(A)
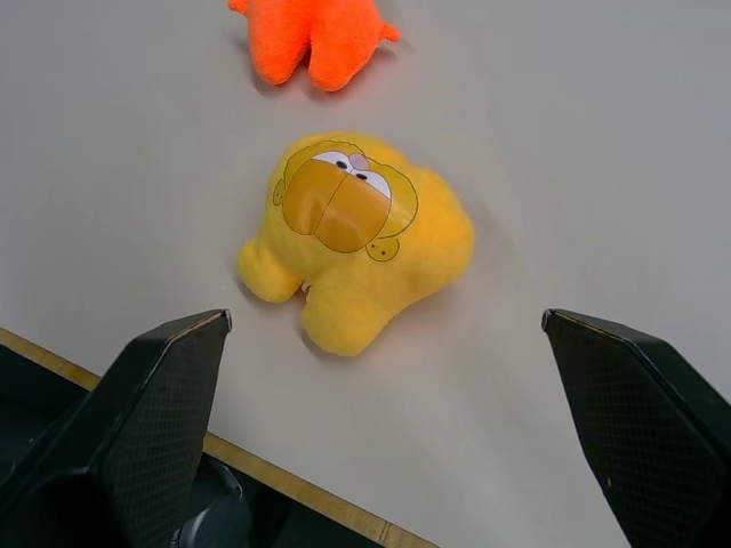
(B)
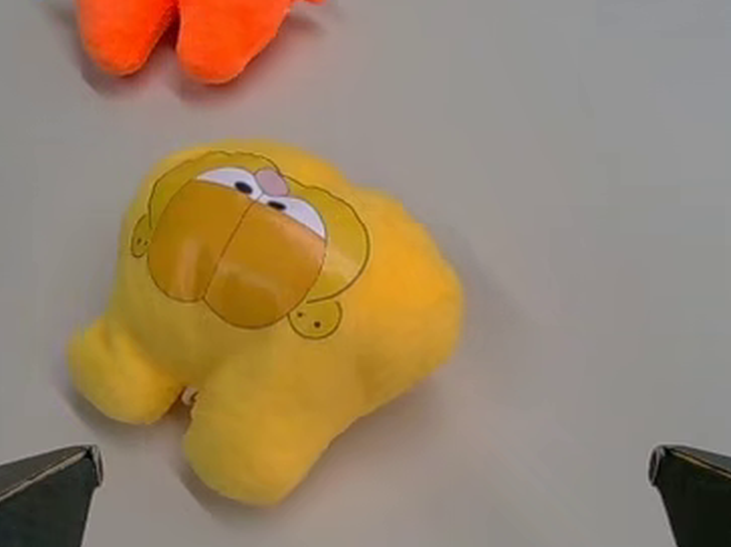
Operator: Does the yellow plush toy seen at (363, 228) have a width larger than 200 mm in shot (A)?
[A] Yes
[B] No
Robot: [B]
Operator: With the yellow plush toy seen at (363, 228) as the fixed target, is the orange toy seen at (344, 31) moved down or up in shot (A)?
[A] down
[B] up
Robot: [A]
